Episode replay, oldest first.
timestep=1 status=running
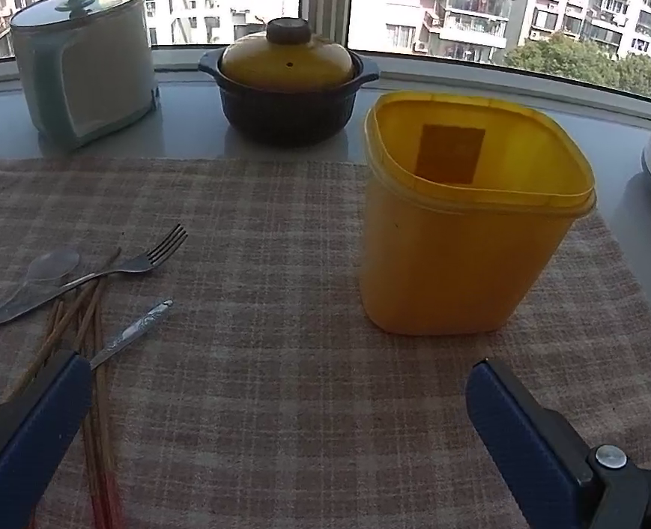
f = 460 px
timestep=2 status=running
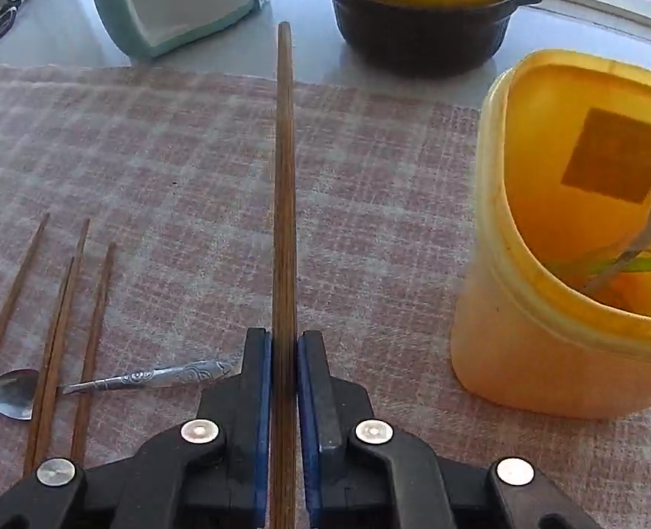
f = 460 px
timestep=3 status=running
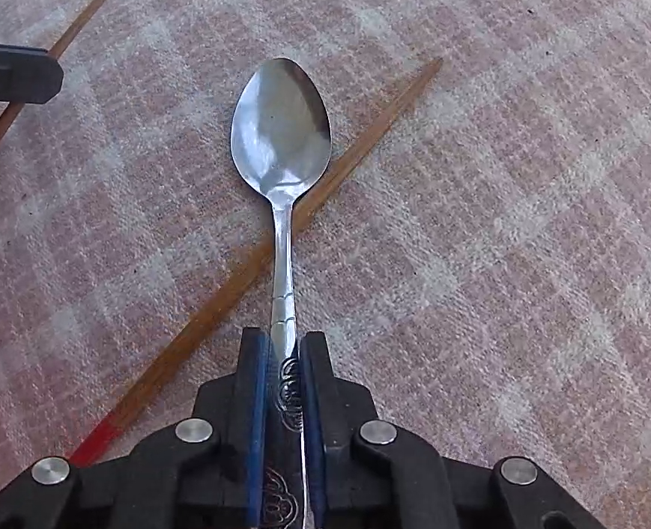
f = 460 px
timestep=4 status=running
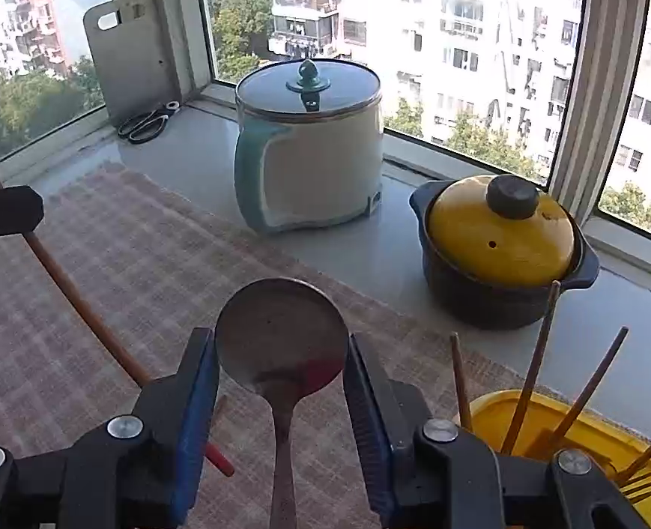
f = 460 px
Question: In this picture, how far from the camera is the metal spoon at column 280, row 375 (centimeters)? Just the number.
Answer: 11.4

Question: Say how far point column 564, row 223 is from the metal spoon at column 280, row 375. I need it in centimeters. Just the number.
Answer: 37.9

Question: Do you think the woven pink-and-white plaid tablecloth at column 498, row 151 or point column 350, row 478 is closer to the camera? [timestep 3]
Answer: point column 350, row 478

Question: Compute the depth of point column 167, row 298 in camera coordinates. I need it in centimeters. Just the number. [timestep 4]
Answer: 46.3

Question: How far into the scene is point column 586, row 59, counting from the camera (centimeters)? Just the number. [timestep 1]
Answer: 64.0

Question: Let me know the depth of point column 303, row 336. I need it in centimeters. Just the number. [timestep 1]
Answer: 32.7

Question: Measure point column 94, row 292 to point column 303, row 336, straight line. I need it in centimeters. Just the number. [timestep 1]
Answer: 16.8

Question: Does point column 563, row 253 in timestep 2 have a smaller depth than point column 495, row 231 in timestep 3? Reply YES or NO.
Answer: NO

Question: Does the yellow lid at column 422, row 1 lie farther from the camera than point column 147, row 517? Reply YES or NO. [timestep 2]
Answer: YES

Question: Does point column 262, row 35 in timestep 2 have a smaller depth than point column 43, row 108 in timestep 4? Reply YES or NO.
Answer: YES

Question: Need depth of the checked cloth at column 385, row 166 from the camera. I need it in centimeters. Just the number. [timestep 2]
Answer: 30.6

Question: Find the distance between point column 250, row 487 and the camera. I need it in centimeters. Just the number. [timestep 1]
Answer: 24.9

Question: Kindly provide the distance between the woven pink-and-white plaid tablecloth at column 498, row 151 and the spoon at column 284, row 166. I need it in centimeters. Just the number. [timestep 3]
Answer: 7.6

